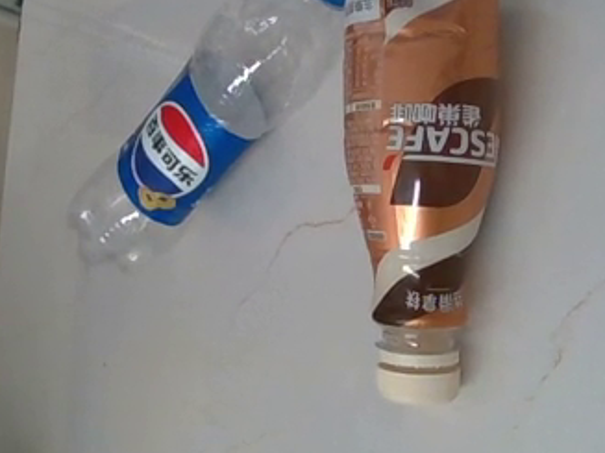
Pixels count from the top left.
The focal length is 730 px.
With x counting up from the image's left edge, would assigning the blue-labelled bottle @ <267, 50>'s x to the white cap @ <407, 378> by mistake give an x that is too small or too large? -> too small
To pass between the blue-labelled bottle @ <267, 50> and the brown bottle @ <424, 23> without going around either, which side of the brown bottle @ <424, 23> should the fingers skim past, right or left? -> left
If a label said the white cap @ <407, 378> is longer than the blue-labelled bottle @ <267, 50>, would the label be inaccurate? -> yes
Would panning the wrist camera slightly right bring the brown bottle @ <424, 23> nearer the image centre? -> yes
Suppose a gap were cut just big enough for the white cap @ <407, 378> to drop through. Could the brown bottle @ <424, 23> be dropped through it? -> no
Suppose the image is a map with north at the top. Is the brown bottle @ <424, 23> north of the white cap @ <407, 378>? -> yes
